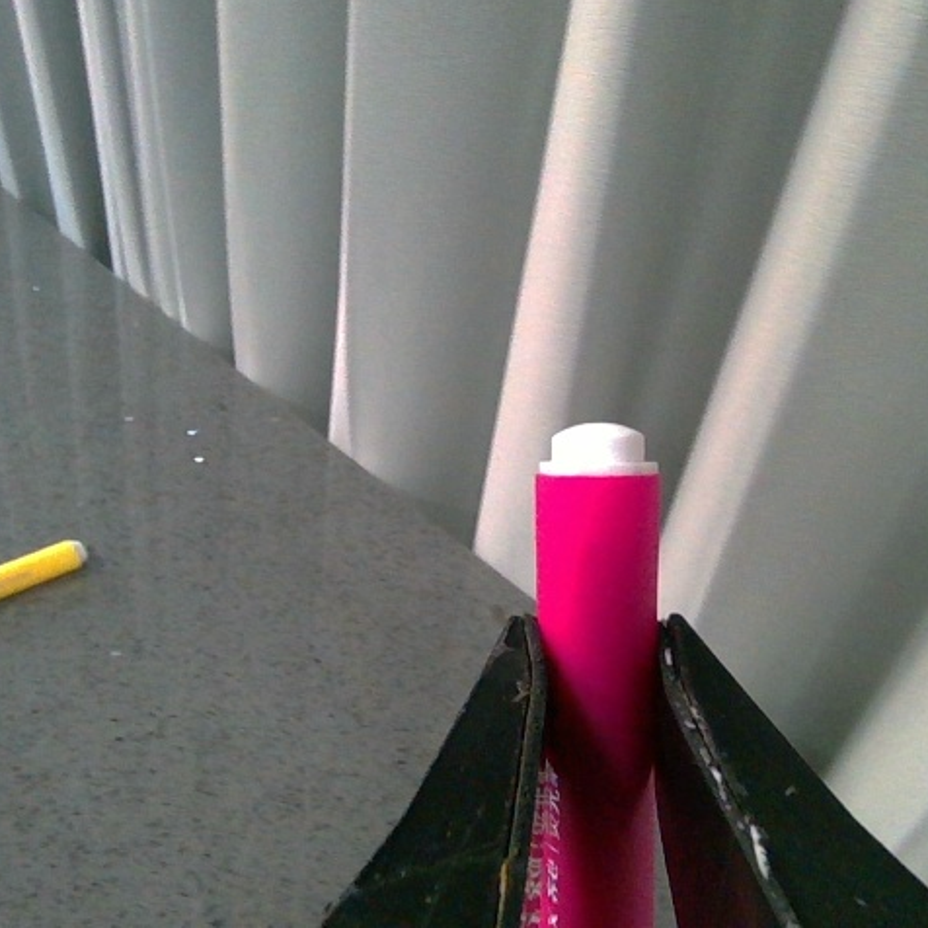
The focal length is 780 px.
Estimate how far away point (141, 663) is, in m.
0.378
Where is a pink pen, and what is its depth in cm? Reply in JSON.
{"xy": [597, 494], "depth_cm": 8.8}
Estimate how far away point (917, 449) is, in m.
0.325
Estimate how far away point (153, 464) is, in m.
0.512
